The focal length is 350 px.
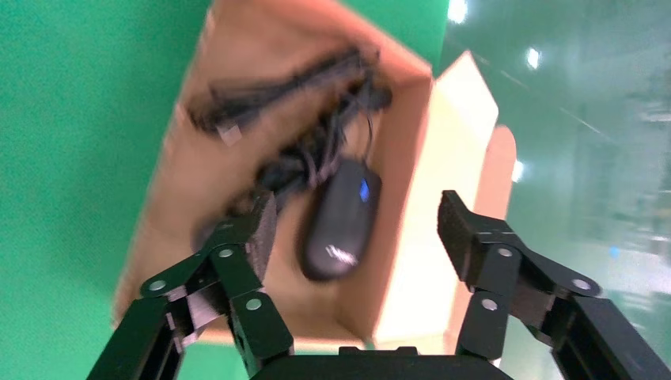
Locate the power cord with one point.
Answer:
(293, 87)

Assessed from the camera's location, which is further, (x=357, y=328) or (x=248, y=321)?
(x=357, y=328)

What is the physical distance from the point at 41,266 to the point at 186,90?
0.438 ft

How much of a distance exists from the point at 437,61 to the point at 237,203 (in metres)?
0.26

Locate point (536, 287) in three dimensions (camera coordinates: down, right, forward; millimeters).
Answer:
(28, 60, 103)

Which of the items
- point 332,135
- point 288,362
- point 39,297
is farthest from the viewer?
point 332,135

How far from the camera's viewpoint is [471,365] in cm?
6.9

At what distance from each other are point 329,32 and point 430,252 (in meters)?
0.21

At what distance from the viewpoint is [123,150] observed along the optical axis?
0.697ft

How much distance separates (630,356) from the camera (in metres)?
0.07

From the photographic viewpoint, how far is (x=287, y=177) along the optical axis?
0.880 ft

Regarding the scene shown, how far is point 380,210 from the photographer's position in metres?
0.31

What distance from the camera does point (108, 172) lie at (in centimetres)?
20.9

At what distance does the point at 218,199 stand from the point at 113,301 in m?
0.09

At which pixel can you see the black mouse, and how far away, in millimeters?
(341,218), 292 millimeters

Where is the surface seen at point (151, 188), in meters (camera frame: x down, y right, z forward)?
(-0.003, -0.120, 0.221)

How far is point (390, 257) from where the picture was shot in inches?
11.60

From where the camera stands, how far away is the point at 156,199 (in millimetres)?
222

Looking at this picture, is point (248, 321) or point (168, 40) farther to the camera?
point (168, 40)
